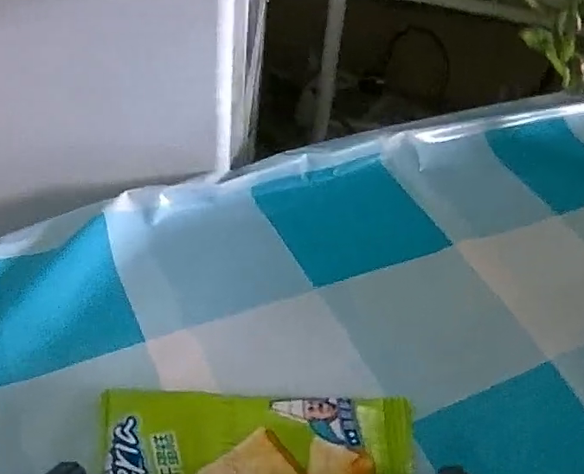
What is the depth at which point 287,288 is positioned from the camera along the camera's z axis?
7.95 inches

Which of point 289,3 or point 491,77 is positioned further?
point 491,77

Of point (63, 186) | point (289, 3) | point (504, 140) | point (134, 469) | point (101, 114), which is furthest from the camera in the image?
point (289, 3)

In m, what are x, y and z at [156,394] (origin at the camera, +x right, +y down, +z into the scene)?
(-0.034, 0.039, 0.155)

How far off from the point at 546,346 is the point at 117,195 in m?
0.161

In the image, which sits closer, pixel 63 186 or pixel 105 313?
pixel 105 313

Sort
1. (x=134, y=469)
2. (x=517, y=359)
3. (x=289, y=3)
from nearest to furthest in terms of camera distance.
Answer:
(x=134, y=469) < (x=517, y=359) < (x=289, y=3)

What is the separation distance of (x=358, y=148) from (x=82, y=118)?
0.106 metres

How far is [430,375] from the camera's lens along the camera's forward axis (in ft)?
0.593

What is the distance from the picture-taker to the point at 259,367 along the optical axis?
0.587ft

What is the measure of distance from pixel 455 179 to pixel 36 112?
6.26 inches

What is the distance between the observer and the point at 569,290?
0.695 ft

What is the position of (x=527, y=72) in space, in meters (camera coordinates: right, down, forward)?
(0.257, -0.186, 0.660)

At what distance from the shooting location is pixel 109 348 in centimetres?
17.9

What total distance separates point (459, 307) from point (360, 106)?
0.490 m

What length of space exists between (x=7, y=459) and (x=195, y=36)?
134mm

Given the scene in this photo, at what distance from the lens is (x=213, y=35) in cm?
19.1

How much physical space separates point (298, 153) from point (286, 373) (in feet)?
0.331

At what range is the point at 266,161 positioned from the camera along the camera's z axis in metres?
0.244

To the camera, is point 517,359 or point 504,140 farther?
point 504,140

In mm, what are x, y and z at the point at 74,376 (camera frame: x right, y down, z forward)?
(-61, 38, 171)

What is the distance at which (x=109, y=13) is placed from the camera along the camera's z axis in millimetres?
182

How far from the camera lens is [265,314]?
19.3 centimetres
